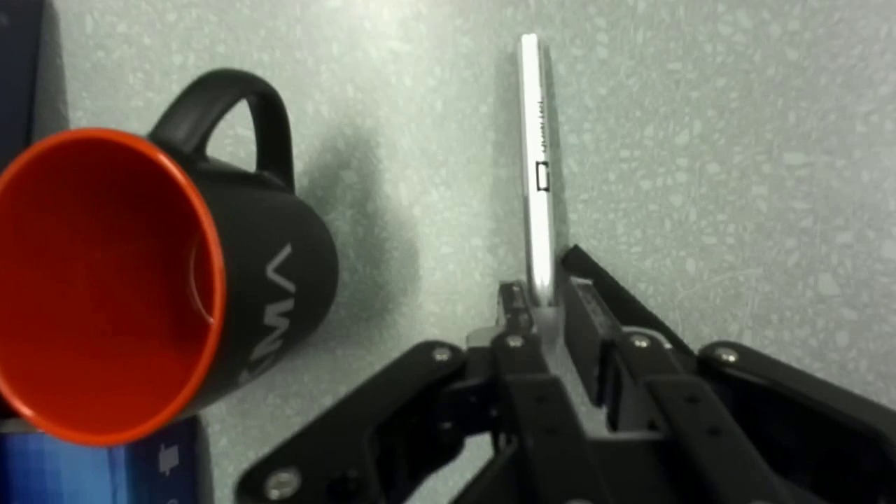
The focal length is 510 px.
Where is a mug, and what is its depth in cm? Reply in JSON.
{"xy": [169, 264], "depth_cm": 21.6}
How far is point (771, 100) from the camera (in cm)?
18.1
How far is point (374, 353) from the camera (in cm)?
21.7
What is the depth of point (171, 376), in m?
0.19
